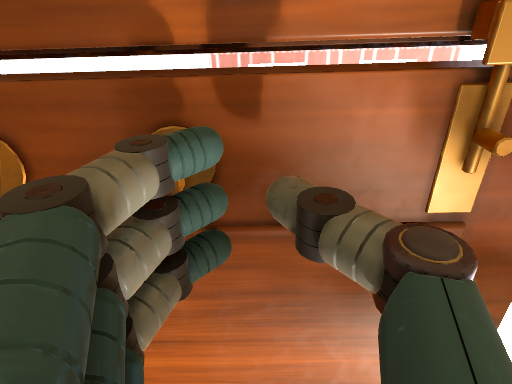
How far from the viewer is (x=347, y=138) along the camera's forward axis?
0.25 m

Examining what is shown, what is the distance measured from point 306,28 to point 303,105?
5.1cm

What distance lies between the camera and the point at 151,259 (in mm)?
150

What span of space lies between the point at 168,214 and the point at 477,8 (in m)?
0.24

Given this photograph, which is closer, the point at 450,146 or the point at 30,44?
the point at 30,44

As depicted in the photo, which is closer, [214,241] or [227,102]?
[214,241]

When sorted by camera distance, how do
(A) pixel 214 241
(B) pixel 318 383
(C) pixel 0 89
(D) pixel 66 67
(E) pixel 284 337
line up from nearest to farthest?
(A) pixel 214 241
(C) pixel 0 89
(E) pixel 284 337
(B) pixel 318 383
(D) pixel 66 67

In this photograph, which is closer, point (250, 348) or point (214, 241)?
point (214, 241)

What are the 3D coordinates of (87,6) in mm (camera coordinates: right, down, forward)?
(-111, -122, 206)

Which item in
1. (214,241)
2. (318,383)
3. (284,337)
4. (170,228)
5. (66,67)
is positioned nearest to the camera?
(170,228)

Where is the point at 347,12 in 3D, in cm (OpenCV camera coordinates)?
(6.0, -11.9, 20.6)

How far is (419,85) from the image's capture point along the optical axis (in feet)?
0.74

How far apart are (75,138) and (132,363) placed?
18.5 cm

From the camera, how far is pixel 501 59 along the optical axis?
196 millimetres

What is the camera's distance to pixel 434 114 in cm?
23.6

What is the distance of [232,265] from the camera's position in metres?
0.30

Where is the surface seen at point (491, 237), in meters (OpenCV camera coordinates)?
(0.219, 0.042, 0.291)

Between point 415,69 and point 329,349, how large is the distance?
0.998 feet

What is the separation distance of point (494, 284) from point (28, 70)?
2.04 metres

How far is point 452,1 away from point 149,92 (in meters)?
0.21

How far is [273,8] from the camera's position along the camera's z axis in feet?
0.67

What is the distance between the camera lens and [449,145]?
0.800ft

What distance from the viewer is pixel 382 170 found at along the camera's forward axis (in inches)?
10.19
